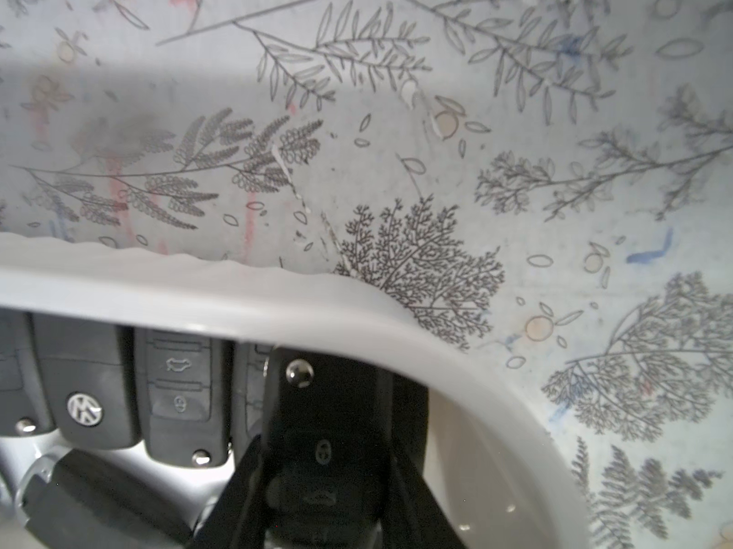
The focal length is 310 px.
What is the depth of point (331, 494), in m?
0.076
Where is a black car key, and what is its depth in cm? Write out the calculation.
Pixel: (83, 349)
Endpoints: (42, 384), (133, 376)
Apparent span = sqrt((133 - 42)**2 + (384 - 376)**2) = 91 px
Real span ~ 3.3 cm
Distance = focal length * real span / apparent span = 310 * 3.3 / 91 = 11.2 cm
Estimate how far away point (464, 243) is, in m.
0.103
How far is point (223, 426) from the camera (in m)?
0.106
